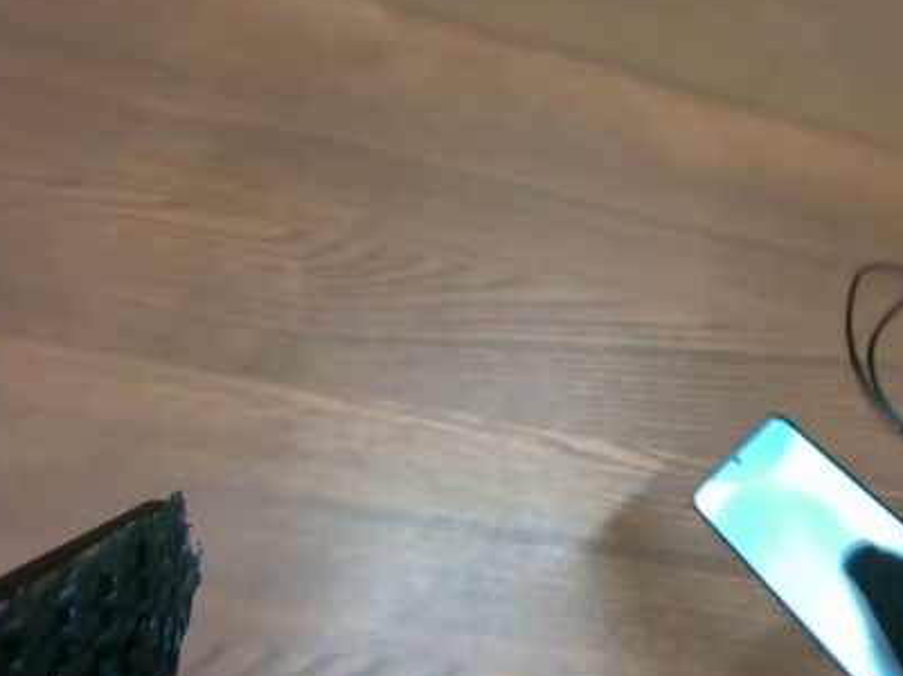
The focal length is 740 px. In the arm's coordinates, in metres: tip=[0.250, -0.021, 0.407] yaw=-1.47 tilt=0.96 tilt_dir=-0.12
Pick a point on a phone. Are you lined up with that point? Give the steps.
Phone: pixel (823, 541)
Where the gripper would land if it went straight down: (344, 626)
Gap right in the image ≈ 0.227 m
Gap up in the image ≈ 0.040 m
Image right, in the arm's axes = (cos(yaw), sin(yaw)) = (cos(-1.47), sin(-1.47)) = (0.101, -0.995)
Image up, in the arm's axes = (-sin(yaw), cos(yaw)) = (0.995, 0.101)
Move = gap right * image right + gap up * image up = 0.227 * (0.101, -0.995) + 0.040 * (0.995, 0.101) = (0.063, -0.222) m
Goal = tip + move = (0.250, -0.021) + (0.063, -0.222) = (0.313, -0.243) m
Length of the move = sqrt(0.063^2 + (-0.222)^2) = 0.231 m
Lined up (within 0.02 m)? 0.231 >= 0.02, so no
